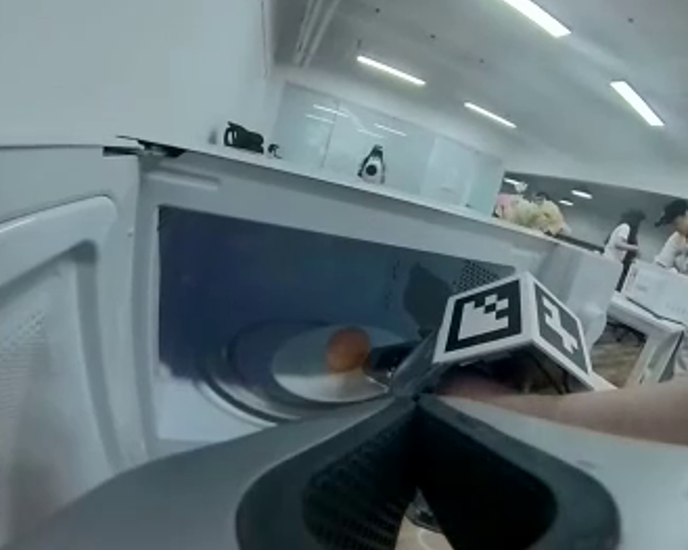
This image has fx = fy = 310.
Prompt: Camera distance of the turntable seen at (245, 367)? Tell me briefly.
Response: Estimated at 33.9 cm.

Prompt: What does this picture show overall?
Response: A gripper reaches toward an open microwave with a round orange-brown item on a plate inside, in a bright room with people in the background.

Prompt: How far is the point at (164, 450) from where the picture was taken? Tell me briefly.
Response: Close to 22.9 cm.

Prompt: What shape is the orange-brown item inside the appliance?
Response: Rounded, like a ball or egg

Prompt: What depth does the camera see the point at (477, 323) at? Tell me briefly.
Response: Close to 18.7 cm.

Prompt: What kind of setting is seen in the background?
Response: A bright indoor room, like a lab or office

